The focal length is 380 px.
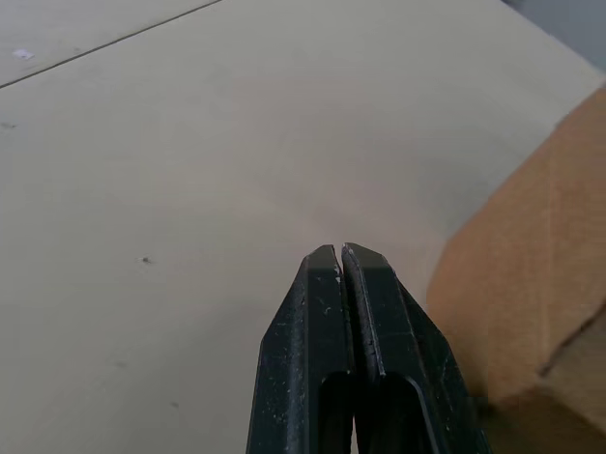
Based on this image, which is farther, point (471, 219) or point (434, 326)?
point (471, 219)

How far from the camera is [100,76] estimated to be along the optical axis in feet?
0.507

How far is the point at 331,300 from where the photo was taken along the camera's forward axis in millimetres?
68

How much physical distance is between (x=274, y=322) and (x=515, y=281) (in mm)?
51

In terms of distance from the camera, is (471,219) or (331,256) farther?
(471,219)

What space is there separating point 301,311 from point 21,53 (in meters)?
0.155

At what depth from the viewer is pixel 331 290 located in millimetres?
71

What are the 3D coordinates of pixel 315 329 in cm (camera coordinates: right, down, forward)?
(0.2, 1.7, 6.3)

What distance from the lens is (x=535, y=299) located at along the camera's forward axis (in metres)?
0.070

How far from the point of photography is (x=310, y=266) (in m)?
0.077

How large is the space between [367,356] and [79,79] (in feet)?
0.511

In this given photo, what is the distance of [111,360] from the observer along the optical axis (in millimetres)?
89

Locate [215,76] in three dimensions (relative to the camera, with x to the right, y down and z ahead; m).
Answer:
(-0.041, -0.071, 0.179)

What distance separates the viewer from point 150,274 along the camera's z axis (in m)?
0.107

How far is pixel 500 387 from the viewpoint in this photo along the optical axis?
0.216 feet

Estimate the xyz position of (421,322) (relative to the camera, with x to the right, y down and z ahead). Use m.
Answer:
(0.021, 0.016, 0.065)

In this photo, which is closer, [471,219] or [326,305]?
[326,305]

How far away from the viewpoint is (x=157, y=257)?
0.111m

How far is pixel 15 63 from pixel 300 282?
0.146 m

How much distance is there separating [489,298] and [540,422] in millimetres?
28
